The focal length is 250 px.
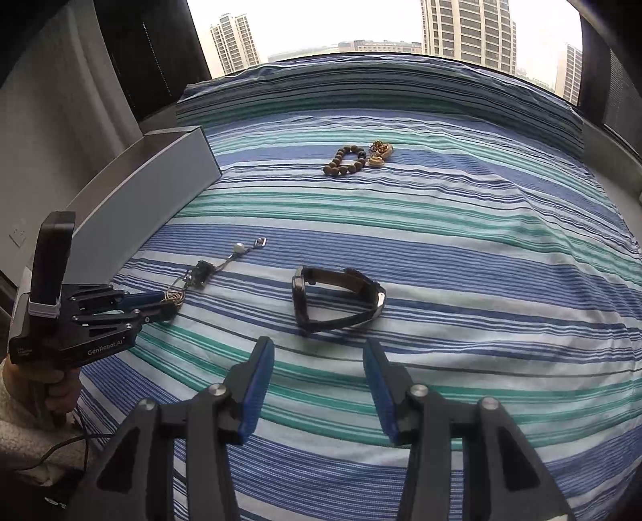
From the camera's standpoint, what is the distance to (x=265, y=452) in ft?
0.47

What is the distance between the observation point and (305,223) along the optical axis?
10.47 inches

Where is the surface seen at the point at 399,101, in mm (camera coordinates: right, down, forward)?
(186, -401, 438)

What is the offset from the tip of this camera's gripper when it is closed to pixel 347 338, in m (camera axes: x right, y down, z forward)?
(0.022, 0.011, 0.057)

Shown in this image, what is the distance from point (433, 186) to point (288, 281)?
21.3 cm

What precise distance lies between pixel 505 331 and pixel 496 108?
53.7cm

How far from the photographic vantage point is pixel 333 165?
1.036 feet

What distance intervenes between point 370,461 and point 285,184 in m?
0.32

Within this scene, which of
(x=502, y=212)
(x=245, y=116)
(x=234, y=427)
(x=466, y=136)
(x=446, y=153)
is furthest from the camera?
(x=245, y=116)

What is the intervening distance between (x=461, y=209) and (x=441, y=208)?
1.00 inches

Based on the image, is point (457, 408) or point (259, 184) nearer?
point (457, 408)

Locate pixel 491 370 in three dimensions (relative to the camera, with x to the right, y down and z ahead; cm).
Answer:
(13.4, 7.2, 14.6)

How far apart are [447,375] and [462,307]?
0.06 meters

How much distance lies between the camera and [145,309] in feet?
0.62

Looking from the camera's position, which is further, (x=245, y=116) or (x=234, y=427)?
(x=245, y=116)

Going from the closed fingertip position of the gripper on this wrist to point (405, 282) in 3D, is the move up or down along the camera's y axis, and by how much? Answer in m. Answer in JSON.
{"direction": "up", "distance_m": 0.031}

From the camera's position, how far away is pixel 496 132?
352mm

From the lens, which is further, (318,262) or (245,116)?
(245,116)

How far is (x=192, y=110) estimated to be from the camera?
56.1 centimetres

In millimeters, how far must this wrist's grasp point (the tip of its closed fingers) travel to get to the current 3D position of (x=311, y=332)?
64

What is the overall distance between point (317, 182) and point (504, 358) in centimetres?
29.0

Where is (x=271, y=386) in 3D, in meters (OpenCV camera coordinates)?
(-0.036, 0.084, 0.172)

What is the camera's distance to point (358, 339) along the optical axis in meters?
0.18

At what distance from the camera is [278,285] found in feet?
0.74

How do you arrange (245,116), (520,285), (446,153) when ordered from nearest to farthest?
1. (520,285)
2. (446,153)
3. (245,116)

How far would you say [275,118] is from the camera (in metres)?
0.51

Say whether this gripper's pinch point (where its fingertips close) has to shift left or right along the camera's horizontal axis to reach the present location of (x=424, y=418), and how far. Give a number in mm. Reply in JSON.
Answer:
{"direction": "right", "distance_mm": 32}
